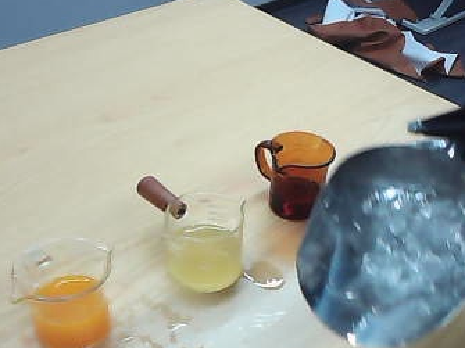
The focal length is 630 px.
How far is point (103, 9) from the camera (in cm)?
217.3
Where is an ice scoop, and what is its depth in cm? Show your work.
Position in the image: (407, 241)
Edge pixels: (330, 178), (463, 304)
Apparent size = sqrt((463 - 330)^2 + (304 - 178)^2) = 183 px
Actual size: about 11.7 cm
Distance from the camera = focal length * actual size / apparent size = 630 * 11.7 / 183 = 40.3 cm
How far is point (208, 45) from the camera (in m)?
0.819
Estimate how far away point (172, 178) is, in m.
0.602
